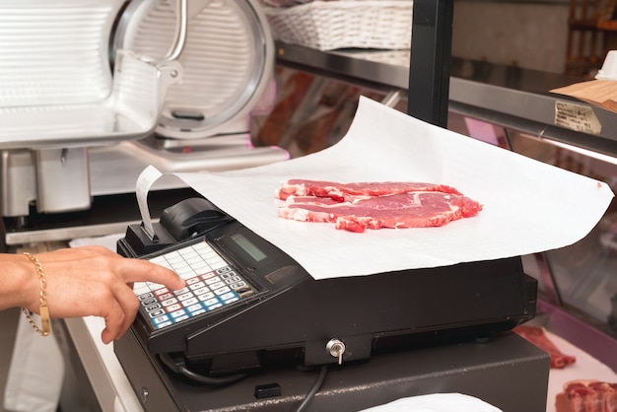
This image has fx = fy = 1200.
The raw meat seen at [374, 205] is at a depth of 126.9 centimetres.
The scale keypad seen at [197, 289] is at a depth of 118.1 centimetres.
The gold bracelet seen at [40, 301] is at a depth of 113.4 centimetres.
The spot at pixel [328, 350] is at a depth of 116.2 centimetres.
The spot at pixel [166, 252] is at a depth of 128.9 centimetres.
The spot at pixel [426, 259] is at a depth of 112.3 centimetres.
